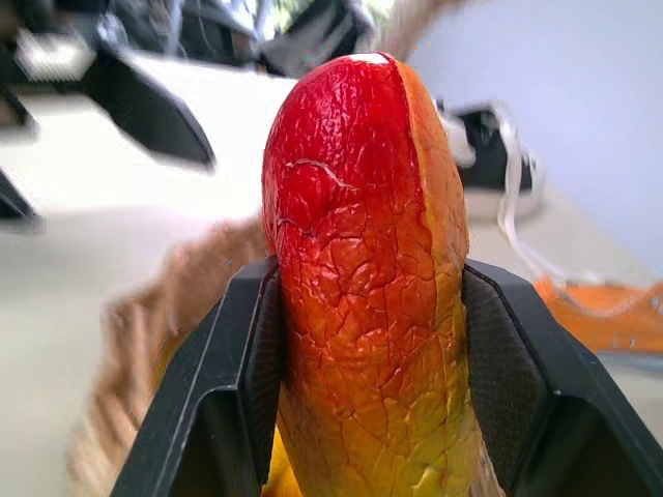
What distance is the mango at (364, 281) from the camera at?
3 in.

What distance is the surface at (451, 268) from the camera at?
3 in.

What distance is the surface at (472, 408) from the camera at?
3 in.

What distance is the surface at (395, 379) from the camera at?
3 in.

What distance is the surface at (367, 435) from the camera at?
3 in.

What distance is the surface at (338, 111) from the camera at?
3 in.

